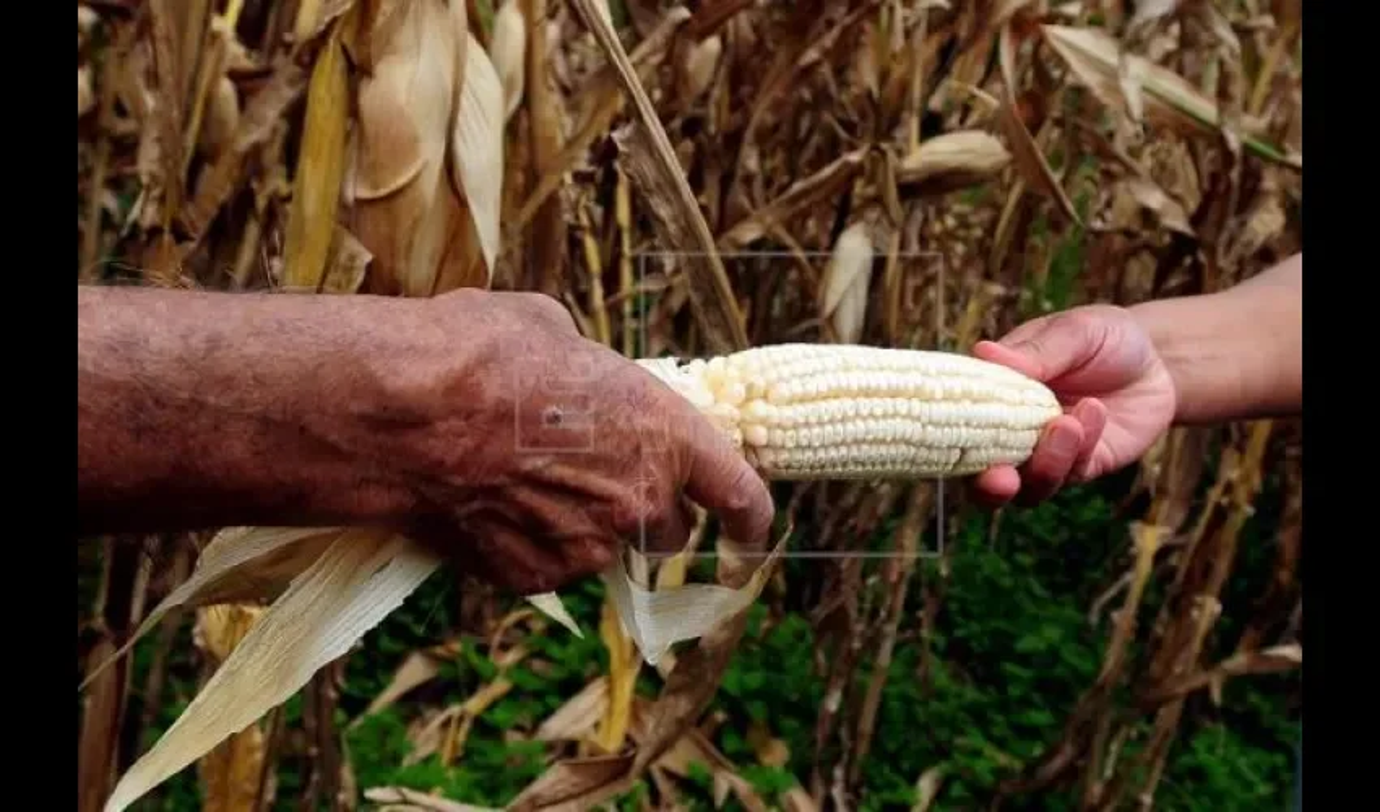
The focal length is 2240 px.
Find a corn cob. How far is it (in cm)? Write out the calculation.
Pixel: (864, 410)
Edges: (640, 361), (1056, 416)
Span in pixels = sqrt((1056 - 640)**2 + (416 - 361)**2) = 420 px
Physical span ~ 16.0 cm
Depth = focal length * physical span / span in pixels = 2240 * 16.0 / 420 = 85.3 cm
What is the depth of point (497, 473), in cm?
79.5
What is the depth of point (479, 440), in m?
0.785
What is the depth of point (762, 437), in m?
0.842
